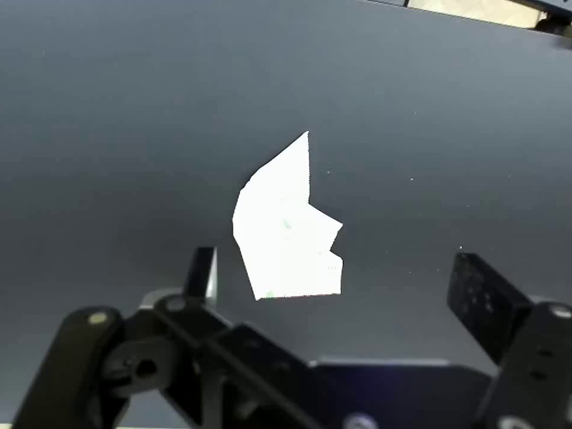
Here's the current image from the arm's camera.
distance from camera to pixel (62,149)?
52.9 centimeters
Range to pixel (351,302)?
69.6 centimeters
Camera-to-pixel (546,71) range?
60.6 centimeters
